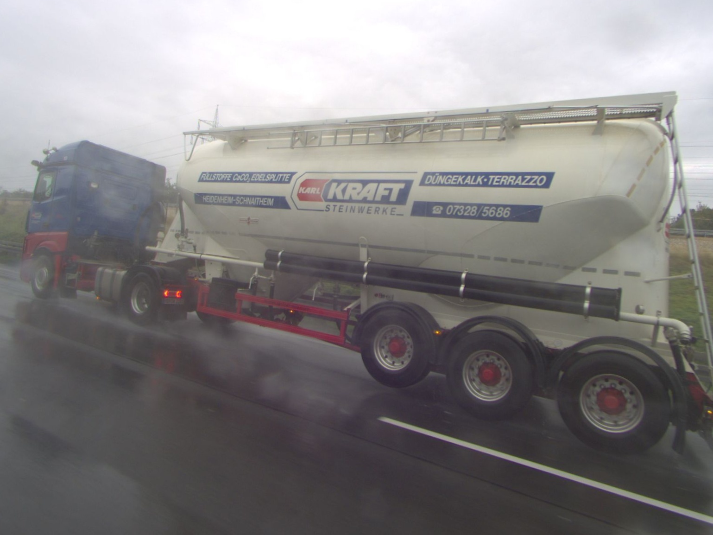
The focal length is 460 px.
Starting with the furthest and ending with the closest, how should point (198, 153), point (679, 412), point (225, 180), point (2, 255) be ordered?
point (2, 255) → point (198, 153) → point (225, 180) → point (679, 412)

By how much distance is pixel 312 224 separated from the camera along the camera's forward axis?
23.3 feet

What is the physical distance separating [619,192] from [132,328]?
784 cm

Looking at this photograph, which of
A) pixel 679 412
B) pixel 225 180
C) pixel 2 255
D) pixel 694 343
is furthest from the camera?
pixel 2 255

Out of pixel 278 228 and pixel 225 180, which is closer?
pixel 278 228

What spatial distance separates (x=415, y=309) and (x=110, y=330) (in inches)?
214

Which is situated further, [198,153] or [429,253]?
[198,153]

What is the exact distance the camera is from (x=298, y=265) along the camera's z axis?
739 centimetres

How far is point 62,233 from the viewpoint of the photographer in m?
10.4

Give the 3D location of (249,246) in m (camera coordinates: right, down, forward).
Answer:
(-1.87, -0.35, 7.98)

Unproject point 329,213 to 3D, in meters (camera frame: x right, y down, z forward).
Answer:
(-0.41, -0.78, 6.91)

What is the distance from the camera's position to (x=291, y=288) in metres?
7.68

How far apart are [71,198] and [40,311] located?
9.40 feet

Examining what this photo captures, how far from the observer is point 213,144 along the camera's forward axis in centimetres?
824

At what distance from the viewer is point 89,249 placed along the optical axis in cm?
1002

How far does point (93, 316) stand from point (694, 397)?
1002cm

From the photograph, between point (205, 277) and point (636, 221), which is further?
point (205, 277)

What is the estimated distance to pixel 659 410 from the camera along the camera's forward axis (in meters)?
4.85

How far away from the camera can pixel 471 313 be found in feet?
20.3

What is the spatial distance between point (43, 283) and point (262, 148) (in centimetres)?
687

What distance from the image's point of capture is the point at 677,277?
518 cm

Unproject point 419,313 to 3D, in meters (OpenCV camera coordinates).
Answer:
(0.90, 0.63, 6.54)

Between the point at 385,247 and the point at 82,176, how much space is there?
25.6 ft
